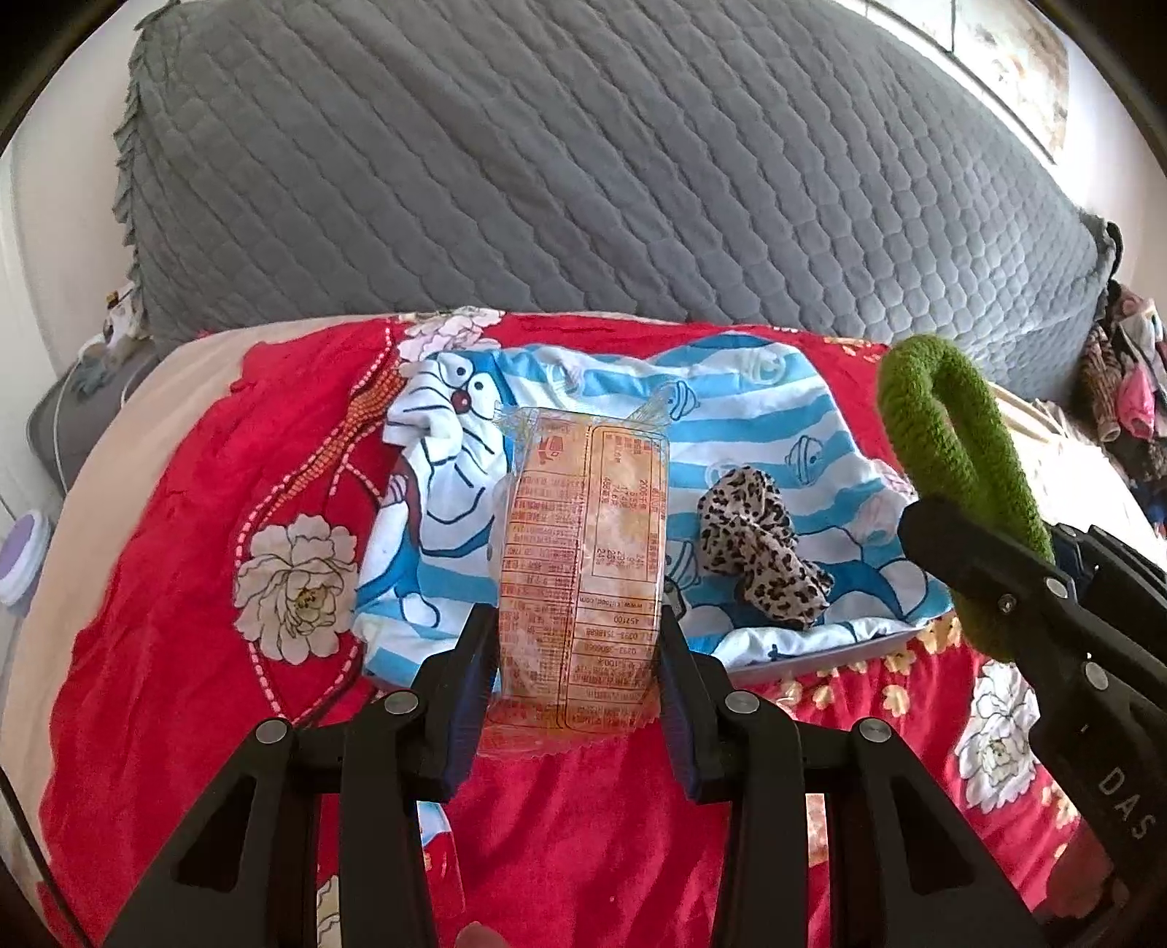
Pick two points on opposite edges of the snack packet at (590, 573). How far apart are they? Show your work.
Physical size ~ 3.8 cm
Edges: (499, 570), (662, 576)
Size in pixels = sqrt((662 - 499)**2 + (576 - 570)**2) = 163 px
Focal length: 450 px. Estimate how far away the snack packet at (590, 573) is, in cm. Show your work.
Depth = focal length * physical size / size in pixels = 450 * 3.8 / 163 = 10.5 cm
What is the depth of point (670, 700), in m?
0.085
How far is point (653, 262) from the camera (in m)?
0.481
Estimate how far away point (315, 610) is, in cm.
22.1
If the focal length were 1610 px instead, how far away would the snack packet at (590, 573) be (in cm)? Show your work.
Depth = focal length * physical size / size in pixels = 1610 * 3.8 / 163 = 37.5 cm
